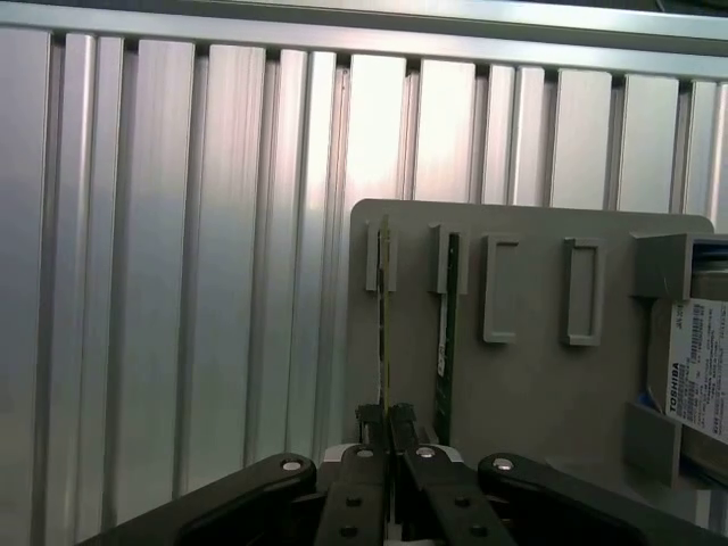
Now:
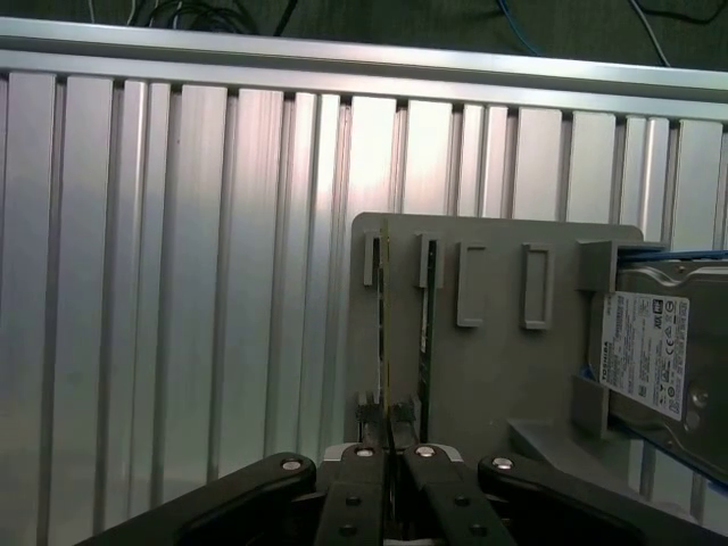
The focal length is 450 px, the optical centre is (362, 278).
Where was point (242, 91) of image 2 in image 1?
[214, 48]
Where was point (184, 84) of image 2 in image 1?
[141, 39]
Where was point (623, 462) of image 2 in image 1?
[690, 510]
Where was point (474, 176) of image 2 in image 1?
[503, 155]
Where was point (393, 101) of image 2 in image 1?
[402, 61]
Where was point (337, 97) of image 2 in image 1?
[332, 55]
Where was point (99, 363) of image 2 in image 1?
[35, 388]
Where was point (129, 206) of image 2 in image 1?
[72, 192]
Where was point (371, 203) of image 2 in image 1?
[375, 187]
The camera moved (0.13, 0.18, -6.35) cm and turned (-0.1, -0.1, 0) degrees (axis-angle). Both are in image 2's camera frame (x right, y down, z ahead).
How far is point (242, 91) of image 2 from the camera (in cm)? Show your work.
Same point in image 1: (214, 48)
Lens distortion: small
With the camera's turn undone = (214, 48) rotated by (0.1, 0.1, 0) degrees = (215, 47)
Shift in y = 47 - 91 = -44 px
Pixels from centre = 47 - 278 = -231 px
Depth = (focal length * move down - pixels from centre * move ahead) / shift = (450 * 0.18 - (-231) * (-6.35)) / (-44) = (81 - 1466.85) / (-44) = -1385.85 / (-44) = 31.5 cm
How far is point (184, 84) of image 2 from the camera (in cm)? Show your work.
Same point in image 1: (141, 39)
Lens distortion: small
With the camera's turn undone = (141, 39) rotated by (0.1, 0.1, 0) degrees = (142, 38)
Shift in y = 38 - 84 = -46 px
Pixels from centre = 38 - 278 = -240 px
Depth = (focal length * move down - pixels from centre * move ahead) / shift = (450 * 0.18 - (-240) * (-6.35)) / (-46) = (81 - 1524) / (-46) = -1443 / (-46) = 31.4 cm
